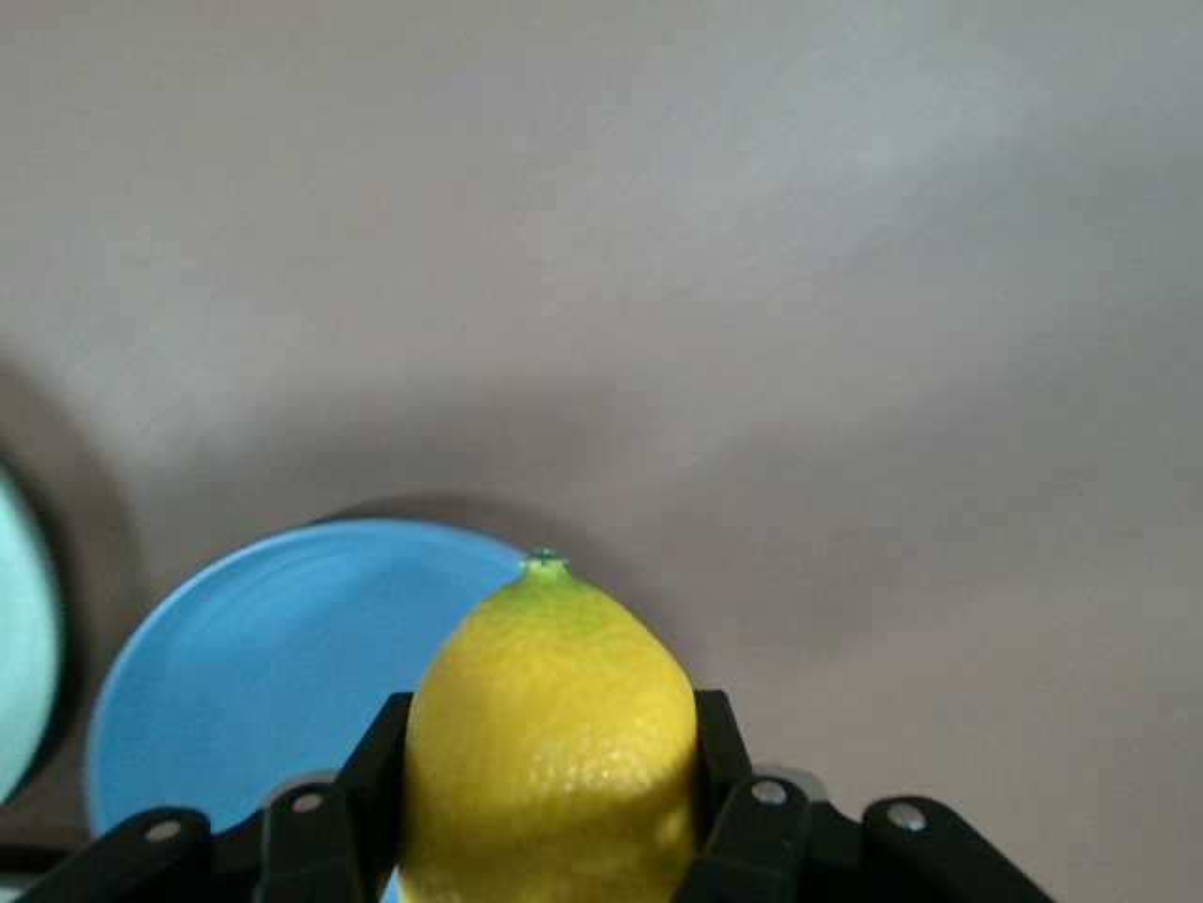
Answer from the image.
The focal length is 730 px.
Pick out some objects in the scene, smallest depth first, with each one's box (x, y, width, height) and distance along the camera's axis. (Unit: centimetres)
1. mint green plate: [0, 468, 64, 335], 24.3 cm
2. blue plate: [85, 519, 438, 314], 25.7 cm

